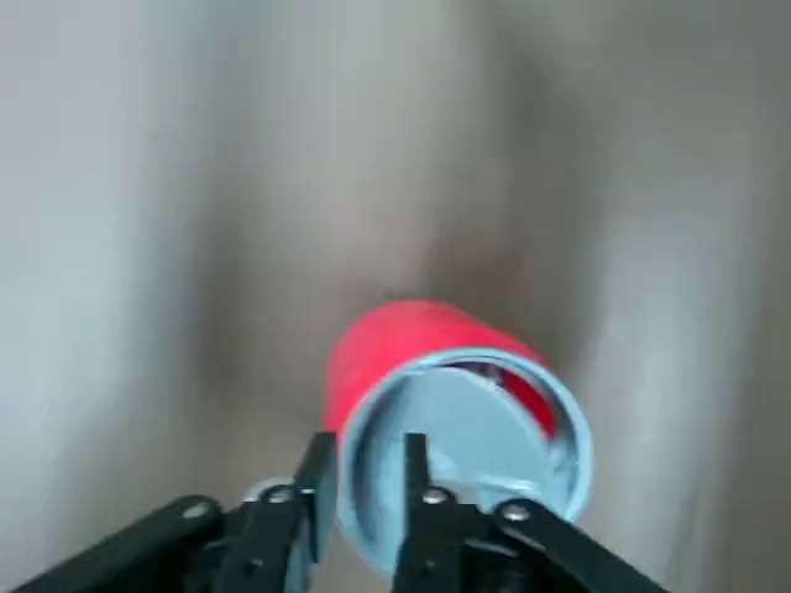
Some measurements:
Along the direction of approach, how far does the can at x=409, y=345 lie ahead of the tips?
17.8 cm
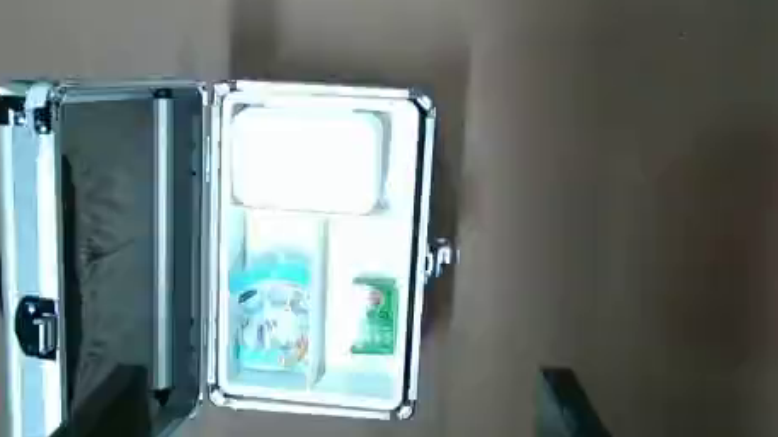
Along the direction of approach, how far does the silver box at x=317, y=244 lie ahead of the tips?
35.1 cm
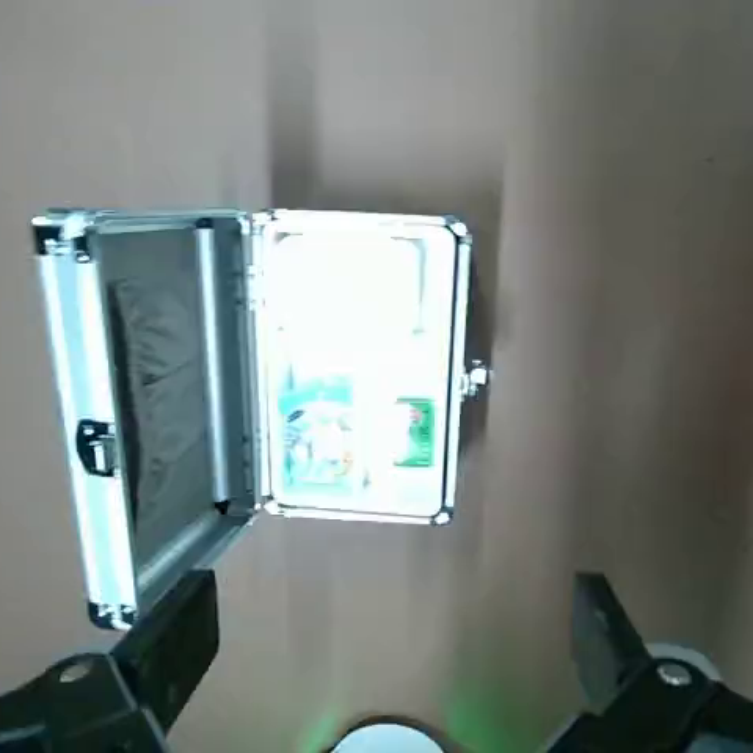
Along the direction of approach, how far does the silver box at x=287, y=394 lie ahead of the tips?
35.4 cm
